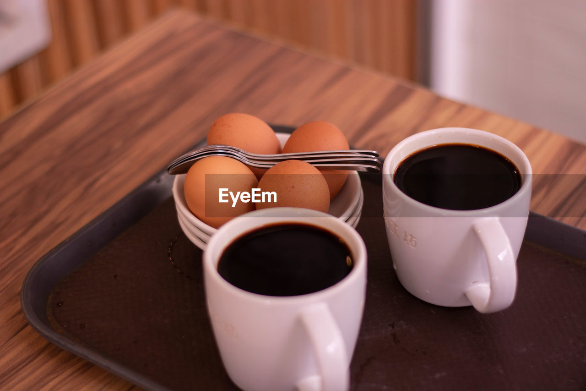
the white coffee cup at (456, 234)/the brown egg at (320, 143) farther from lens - The brown egg
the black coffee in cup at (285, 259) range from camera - 498 mm
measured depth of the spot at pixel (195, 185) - 558 mm
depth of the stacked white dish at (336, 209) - 584 mm
